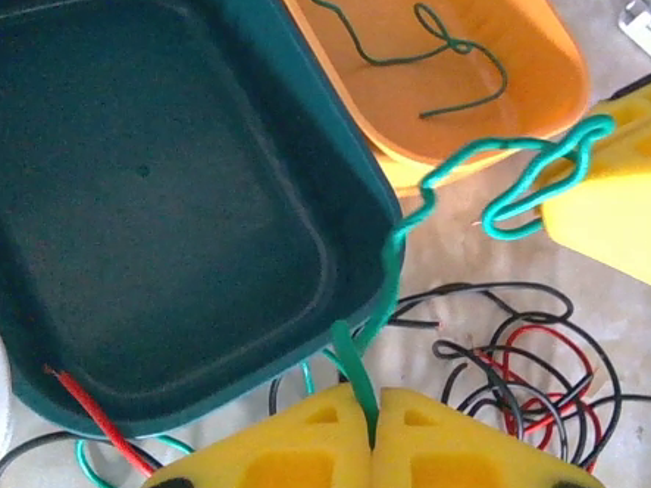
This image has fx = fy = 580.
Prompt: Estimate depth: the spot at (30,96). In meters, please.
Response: 0.293 m

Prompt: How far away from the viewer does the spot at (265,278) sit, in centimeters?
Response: 29.4 cm

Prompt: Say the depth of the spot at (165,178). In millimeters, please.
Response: 297 mm

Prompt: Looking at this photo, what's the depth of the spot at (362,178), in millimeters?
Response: 265 mm

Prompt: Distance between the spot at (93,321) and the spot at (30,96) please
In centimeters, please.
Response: 11.9 cm

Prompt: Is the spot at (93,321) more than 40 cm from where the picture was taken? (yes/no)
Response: No

